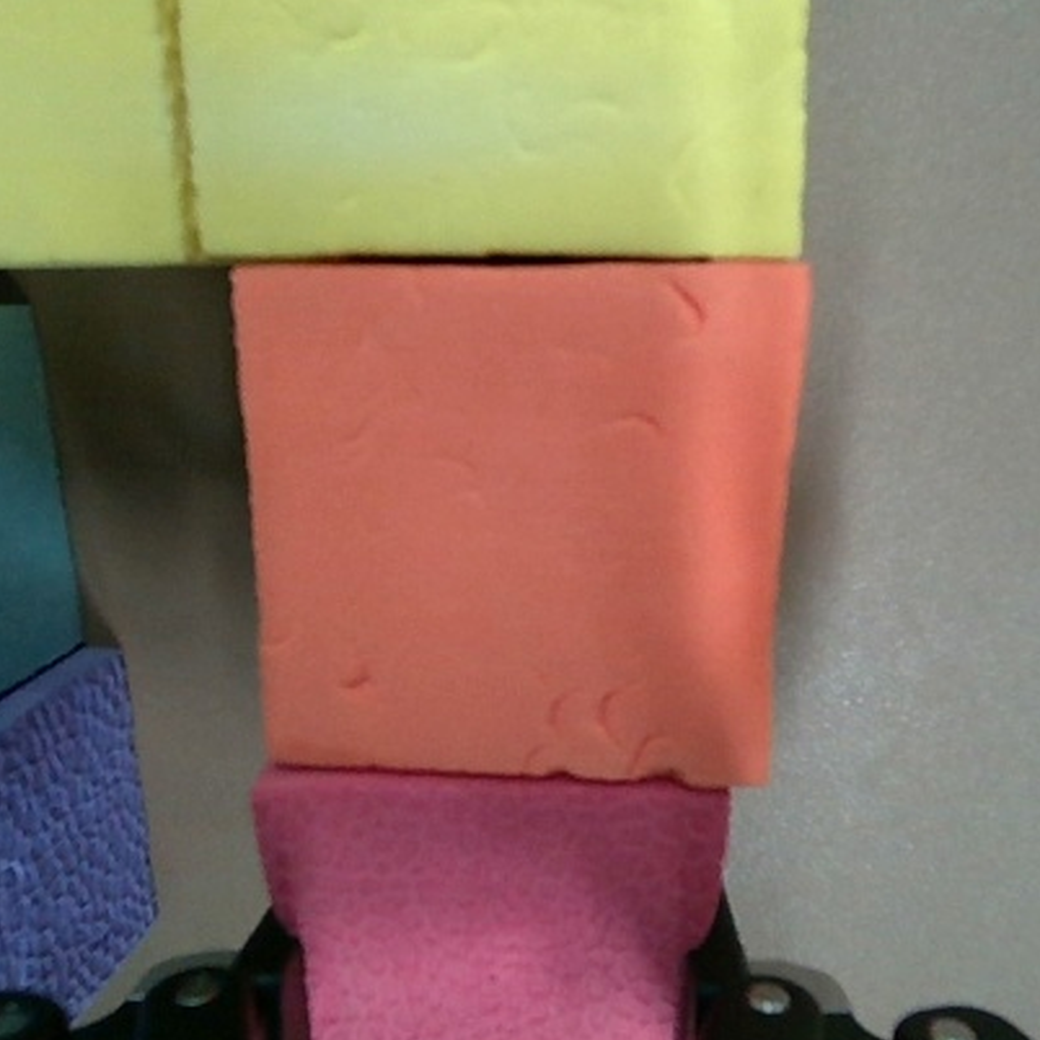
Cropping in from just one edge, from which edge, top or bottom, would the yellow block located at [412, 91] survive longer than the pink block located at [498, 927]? bottom
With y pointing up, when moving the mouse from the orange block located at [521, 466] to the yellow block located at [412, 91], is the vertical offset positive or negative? positive
